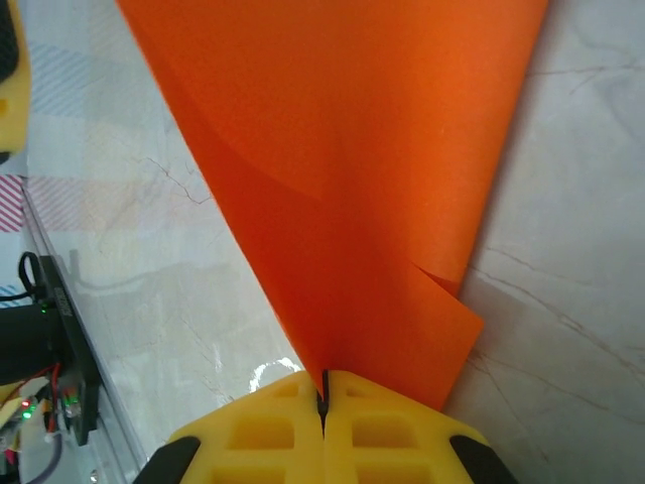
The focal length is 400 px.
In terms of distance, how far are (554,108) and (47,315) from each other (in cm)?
37.7

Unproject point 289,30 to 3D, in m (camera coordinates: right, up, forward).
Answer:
(-0.006, 0.042, 0.078)

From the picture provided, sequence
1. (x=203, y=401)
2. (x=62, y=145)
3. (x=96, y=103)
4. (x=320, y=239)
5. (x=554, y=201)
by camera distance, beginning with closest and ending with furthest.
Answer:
(x=554, y=201) < (x=320, y=239) < (x=203, y=401) < (x=96, y=103) < (x=62, y=145)

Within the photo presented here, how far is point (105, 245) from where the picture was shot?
0.815 ft

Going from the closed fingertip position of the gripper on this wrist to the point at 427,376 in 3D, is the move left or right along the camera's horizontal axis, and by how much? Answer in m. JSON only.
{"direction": "right", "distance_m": 0.020}

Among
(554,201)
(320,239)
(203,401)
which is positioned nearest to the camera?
(554,201)

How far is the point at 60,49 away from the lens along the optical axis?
0.319m

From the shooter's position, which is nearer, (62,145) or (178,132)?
(178,132)

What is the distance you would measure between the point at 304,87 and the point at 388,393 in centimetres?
6.3

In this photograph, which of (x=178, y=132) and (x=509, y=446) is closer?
(x=509, y=446)

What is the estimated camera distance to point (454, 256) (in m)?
0.071

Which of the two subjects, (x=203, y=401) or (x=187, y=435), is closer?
(x=187, y=435)

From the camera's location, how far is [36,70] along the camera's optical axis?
408 mm

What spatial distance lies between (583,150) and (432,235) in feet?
0.086

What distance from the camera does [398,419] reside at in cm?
6.9

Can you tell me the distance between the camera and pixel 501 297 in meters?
0.068

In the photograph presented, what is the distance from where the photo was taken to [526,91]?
63mm

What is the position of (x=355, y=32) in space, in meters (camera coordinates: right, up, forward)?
(0.007, 0.041, 0.076)

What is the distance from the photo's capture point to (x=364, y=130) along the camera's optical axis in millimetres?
77

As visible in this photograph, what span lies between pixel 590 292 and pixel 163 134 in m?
0.166

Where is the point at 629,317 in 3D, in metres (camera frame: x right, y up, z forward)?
(0.044, -0.010, 0.055)

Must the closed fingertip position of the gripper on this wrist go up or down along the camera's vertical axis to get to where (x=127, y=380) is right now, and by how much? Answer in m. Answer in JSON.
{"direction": "down", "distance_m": 0.045}

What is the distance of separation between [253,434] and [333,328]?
0.085 ft

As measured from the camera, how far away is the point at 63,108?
1.051 ft

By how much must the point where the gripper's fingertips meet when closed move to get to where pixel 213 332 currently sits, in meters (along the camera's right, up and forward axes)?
(-0.040, 0.002, 0.054)

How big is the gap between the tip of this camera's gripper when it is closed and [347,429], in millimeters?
29
